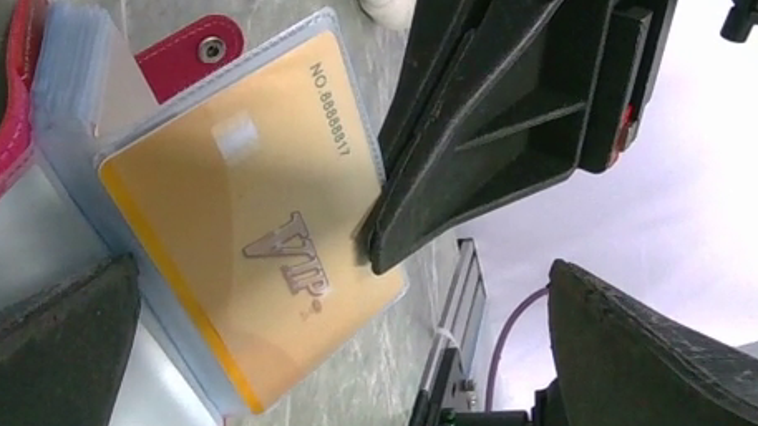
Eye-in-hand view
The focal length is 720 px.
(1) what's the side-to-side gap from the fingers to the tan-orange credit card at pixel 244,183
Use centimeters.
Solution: 2 centimeters left
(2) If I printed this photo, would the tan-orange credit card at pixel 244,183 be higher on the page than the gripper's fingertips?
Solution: yes
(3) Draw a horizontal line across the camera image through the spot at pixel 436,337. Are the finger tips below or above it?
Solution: above
